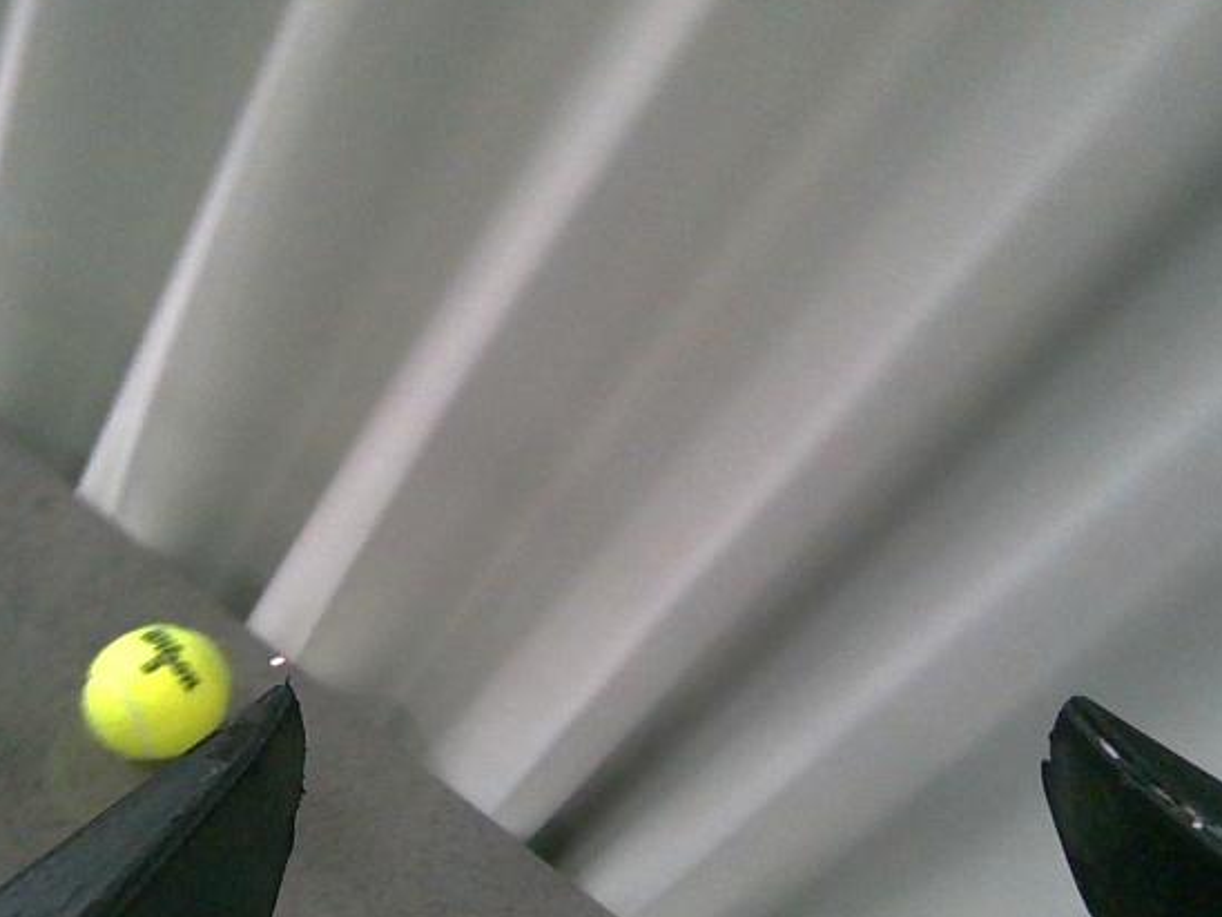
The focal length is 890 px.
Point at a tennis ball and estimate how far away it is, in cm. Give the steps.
Pixel: (159, 683)
Opposite edges: (156, 625), (156, 757)
Size in pixels = 757 − 625 = 132 px
True size ≈ 6.9 cm
Distance = focal length × true size ÷ size in pixels = 890 × 6.9 ÷ 132 = 46.5 cm
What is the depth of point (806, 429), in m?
0.434
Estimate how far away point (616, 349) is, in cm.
48.8
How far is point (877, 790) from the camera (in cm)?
52.3
